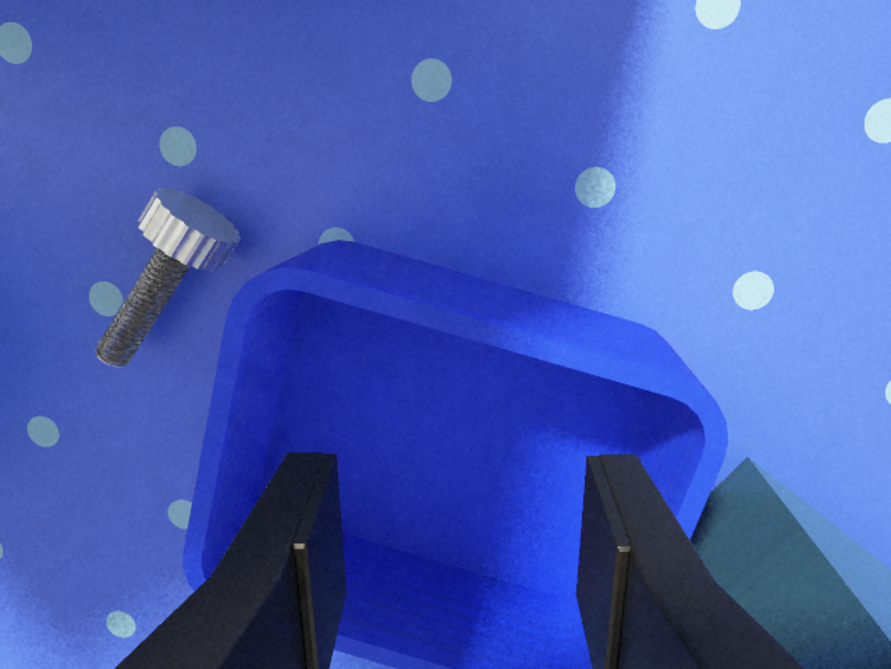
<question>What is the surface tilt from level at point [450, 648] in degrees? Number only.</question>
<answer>90</answer>
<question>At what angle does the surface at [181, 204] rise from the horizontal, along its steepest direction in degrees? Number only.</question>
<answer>90</answer>
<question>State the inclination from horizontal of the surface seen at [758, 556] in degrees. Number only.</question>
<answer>90</answer>
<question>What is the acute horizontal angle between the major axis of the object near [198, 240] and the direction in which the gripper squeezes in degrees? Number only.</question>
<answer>53</answer>
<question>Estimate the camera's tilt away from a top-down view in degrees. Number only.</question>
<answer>16</answer>
